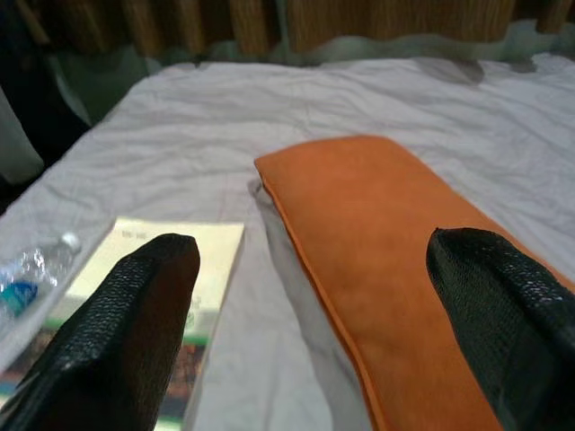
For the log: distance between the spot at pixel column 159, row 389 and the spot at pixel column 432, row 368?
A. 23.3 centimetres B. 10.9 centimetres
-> A.
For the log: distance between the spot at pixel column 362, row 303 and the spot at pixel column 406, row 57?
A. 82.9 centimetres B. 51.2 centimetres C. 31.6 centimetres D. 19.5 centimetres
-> A.
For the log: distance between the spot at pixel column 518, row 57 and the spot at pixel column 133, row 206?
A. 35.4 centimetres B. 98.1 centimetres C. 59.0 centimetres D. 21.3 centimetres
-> B.
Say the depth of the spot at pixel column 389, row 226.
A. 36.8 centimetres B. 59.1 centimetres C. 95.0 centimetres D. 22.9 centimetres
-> A.
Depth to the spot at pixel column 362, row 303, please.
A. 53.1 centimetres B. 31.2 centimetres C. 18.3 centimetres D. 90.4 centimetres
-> B.
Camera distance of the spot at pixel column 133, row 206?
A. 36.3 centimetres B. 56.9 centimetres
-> B.
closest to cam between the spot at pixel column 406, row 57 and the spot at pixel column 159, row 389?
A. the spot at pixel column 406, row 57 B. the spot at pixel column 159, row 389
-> B.
